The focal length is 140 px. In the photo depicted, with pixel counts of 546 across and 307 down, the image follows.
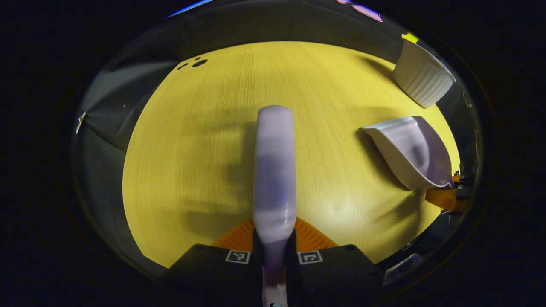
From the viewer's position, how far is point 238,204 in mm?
163

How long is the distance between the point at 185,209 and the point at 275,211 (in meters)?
0.151

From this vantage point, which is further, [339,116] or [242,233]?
[339,116]

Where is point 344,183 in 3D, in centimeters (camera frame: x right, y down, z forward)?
(9.7, 4.4, 16.5)

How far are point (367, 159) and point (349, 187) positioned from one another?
0.060 m

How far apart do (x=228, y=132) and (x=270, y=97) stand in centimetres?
10.1

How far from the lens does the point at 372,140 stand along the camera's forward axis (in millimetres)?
182

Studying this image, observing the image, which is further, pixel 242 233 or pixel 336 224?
pixel 336 224

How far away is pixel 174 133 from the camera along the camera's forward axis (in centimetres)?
21.2

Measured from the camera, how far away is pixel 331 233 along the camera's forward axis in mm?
142

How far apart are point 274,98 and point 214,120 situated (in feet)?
0.372

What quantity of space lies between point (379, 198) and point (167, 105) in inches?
19.22

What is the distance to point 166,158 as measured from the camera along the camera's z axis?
0.633ft

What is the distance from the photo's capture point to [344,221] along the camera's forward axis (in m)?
0.146

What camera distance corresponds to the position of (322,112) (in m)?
0.205

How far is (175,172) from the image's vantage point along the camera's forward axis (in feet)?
0.601

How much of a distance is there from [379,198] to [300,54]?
434mm

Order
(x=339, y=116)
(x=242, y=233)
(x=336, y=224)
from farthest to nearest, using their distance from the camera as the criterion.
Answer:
1. (x=339, y=116)
2. (x=336, y=224)
3. (x=242, y=233)

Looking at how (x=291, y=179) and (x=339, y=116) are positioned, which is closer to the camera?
(x=291, y=179)

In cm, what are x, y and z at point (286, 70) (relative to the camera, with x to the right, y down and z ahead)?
(3.1, -21.8, 25.2)

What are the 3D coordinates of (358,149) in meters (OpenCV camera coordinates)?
(0.132, -0.011, 0.180)

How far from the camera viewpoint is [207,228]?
0.496 feet

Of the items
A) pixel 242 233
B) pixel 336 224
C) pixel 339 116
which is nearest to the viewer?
pixel 242 233
